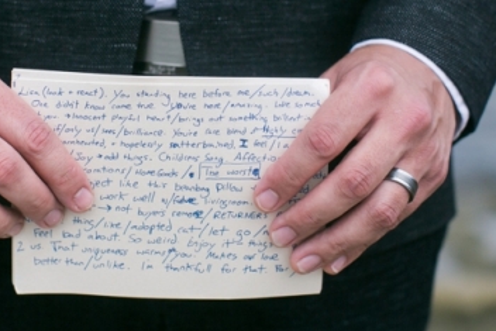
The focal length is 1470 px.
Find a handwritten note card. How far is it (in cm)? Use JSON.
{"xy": [166, 185], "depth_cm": 90.6}
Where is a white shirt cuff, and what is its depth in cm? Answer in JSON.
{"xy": [436, 72], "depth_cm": 92.2}
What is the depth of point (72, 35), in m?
0.965
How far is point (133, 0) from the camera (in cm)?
94.9
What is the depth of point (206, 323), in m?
1.001
